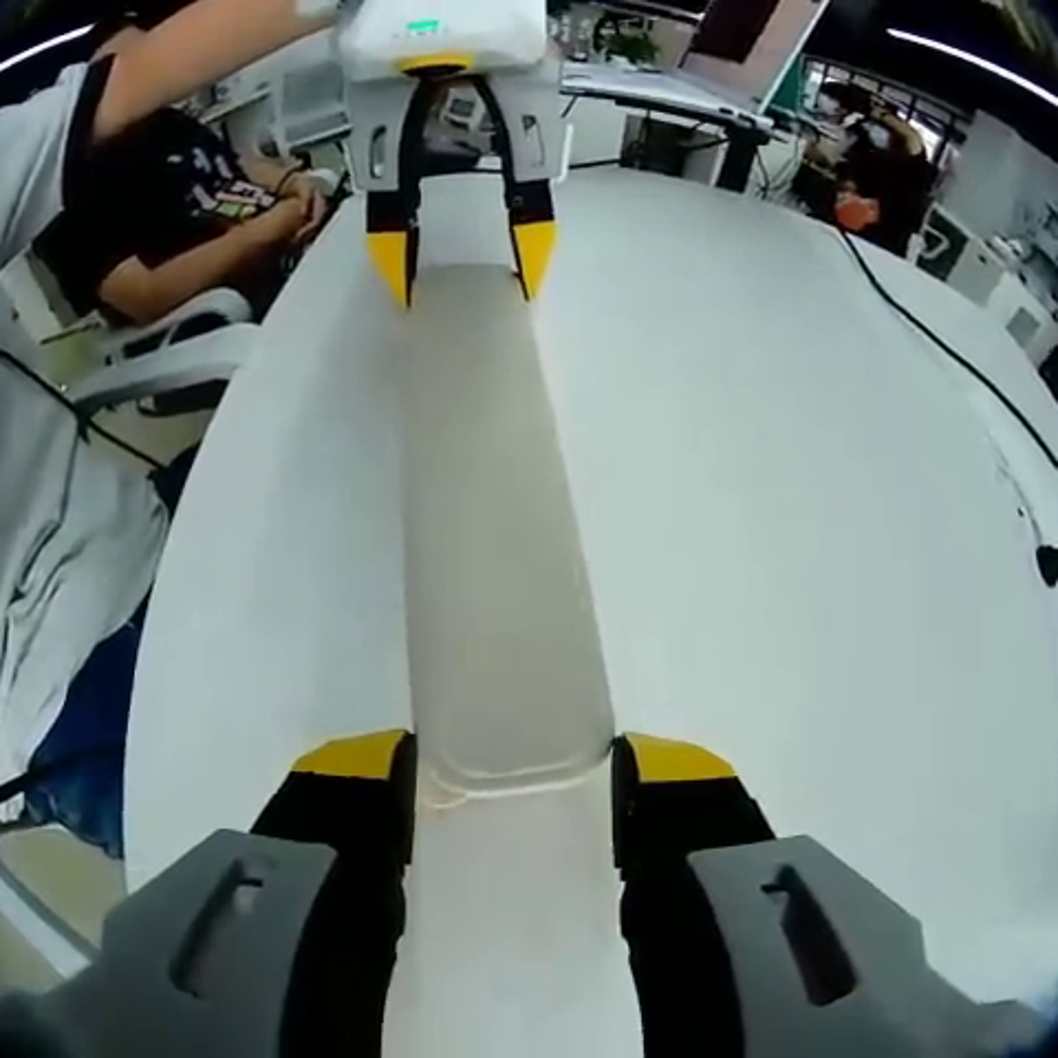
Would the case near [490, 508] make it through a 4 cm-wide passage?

No.

